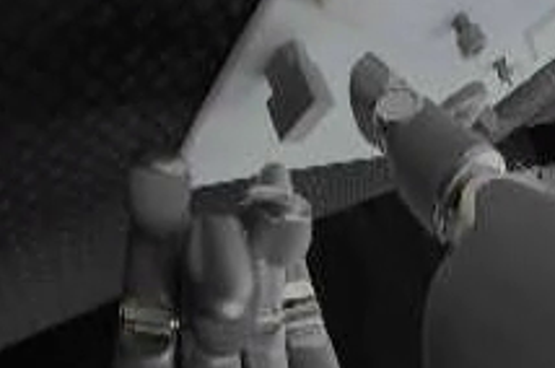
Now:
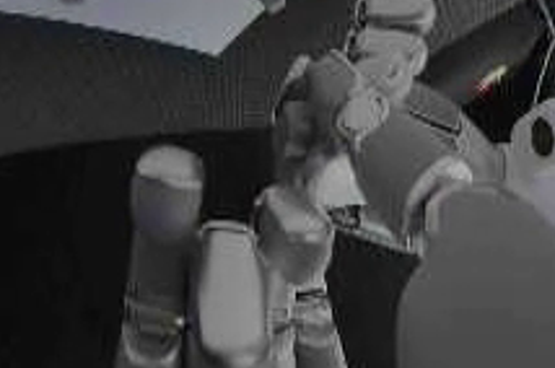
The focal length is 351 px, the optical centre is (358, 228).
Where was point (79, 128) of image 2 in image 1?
[358, 198]
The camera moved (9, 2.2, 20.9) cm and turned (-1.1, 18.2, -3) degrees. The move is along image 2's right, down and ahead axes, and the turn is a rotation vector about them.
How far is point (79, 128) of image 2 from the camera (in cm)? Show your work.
Match in image 1: (358, 198)
Lens distortion: too large to triangulate
Estimated depth ~ 23.2 cm
